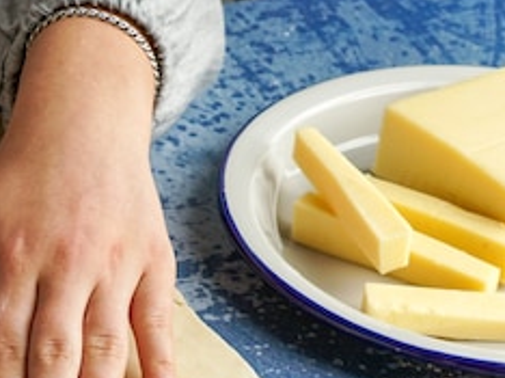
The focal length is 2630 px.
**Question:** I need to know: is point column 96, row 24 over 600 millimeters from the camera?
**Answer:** Yep

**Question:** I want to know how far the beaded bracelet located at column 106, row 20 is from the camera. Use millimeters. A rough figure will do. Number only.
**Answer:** 1197

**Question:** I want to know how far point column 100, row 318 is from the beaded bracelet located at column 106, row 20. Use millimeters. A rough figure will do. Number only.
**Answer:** 174

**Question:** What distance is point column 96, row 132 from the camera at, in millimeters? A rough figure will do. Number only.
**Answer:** 1143

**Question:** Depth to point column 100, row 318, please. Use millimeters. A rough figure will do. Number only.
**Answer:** 1090

